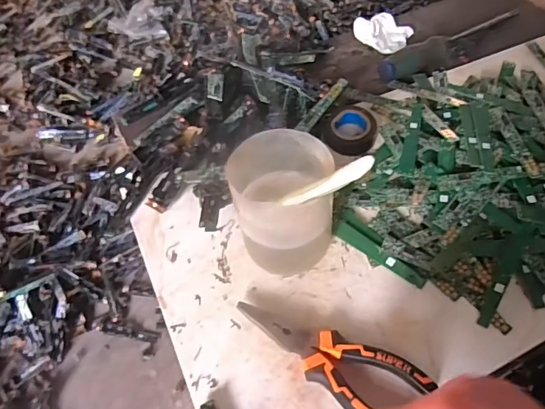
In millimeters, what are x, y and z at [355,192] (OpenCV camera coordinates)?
(77, -11, 438)

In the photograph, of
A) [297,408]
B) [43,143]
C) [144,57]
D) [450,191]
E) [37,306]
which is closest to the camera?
[297,408]

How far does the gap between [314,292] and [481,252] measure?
147 mm

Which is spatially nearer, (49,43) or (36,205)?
(36,205)

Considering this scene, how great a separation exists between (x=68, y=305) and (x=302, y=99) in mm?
566

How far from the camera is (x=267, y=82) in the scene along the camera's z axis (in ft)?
1.65

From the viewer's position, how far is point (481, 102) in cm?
45.3

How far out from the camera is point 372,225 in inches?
16.64

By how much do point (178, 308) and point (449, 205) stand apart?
242 mm

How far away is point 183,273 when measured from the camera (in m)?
0.41

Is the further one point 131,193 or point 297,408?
point 131,193

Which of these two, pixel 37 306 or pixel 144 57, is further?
pixel 144 57

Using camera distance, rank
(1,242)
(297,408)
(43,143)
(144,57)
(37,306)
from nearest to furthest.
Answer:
1. (297,408)
2. (37,306)
3. (1,242)
4. (43,143)
5. (144,57)

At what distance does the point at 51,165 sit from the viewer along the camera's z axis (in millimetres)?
1030

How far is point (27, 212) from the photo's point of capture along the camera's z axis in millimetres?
951

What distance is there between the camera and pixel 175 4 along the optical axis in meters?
1.26

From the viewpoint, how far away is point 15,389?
789mm

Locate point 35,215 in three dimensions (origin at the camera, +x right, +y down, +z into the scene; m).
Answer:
(-0.436, 0.021, 0.948)

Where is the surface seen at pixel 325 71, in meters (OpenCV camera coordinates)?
(0.062, -0.152, 0.542)

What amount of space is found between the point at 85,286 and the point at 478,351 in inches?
27.58

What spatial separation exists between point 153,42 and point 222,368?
1.05 meters

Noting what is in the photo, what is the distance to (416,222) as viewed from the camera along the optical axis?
42.0 centimetres

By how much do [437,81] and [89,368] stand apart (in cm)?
69.1
